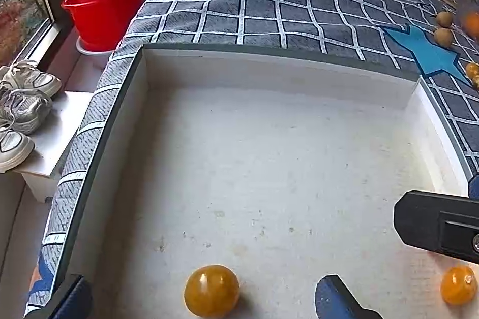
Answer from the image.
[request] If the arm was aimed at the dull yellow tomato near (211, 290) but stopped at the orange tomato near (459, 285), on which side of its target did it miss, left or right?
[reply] Right.
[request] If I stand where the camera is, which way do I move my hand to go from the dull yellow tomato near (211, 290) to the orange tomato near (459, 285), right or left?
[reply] Right.
